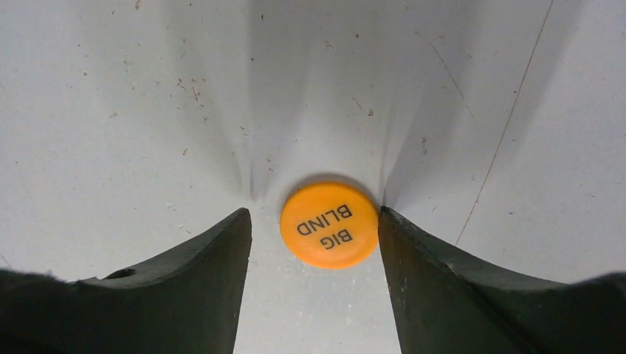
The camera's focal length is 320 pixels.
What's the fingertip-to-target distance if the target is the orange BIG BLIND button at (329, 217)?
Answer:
around 0.7 cm
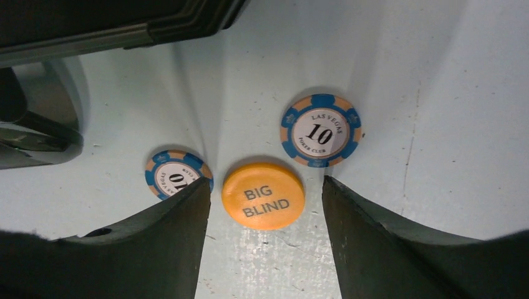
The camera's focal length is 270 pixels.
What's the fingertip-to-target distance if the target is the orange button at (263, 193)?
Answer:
around 0.8 cm
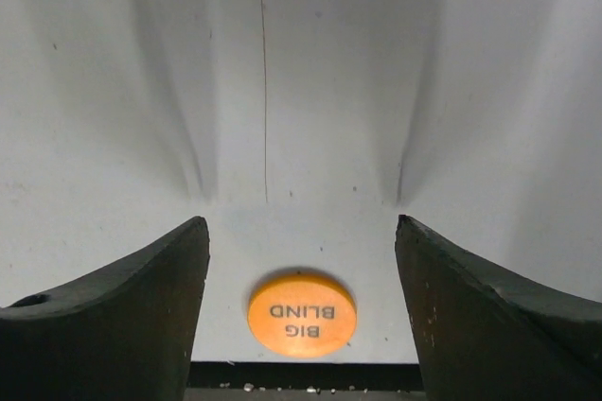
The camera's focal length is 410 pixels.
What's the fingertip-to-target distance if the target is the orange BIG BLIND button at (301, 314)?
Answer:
around 5.0 cm
